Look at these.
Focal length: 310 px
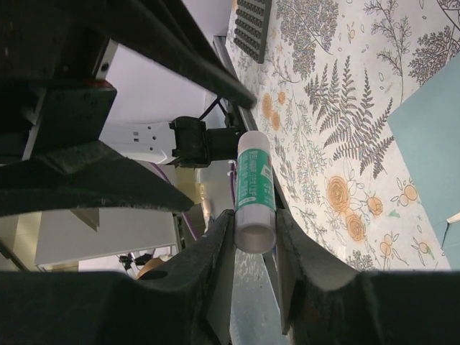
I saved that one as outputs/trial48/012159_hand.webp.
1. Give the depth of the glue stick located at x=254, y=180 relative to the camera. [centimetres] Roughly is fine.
15
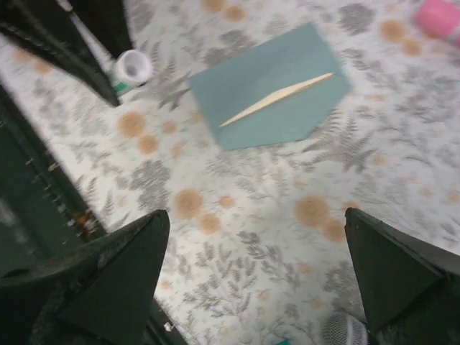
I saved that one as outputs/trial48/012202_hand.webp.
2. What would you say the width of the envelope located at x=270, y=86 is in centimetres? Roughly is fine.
22
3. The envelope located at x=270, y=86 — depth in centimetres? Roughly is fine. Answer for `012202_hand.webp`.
47
